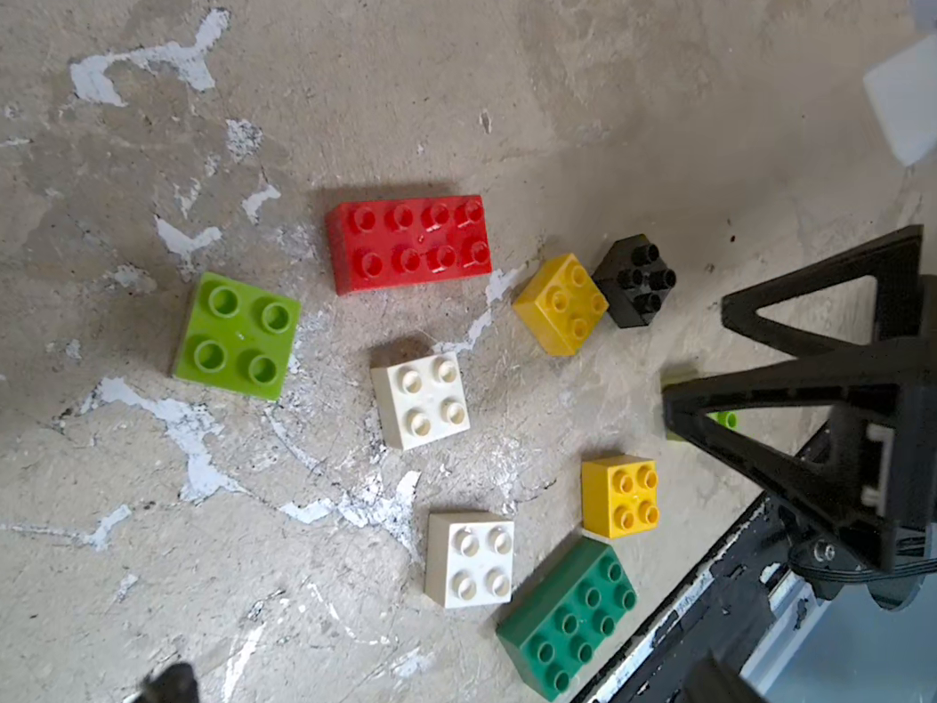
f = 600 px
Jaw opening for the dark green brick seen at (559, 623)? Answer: Just about 1.5 inches.
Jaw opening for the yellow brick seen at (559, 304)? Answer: Just about 1.4 inches.
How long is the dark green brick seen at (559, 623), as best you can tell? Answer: I'd guess 2.6 inches.
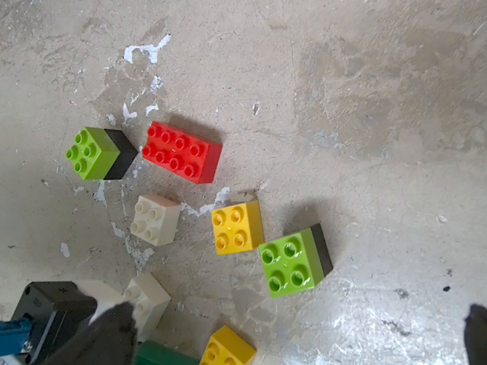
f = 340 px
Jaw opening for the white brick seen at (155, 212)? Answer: Just about 1.5 inches.
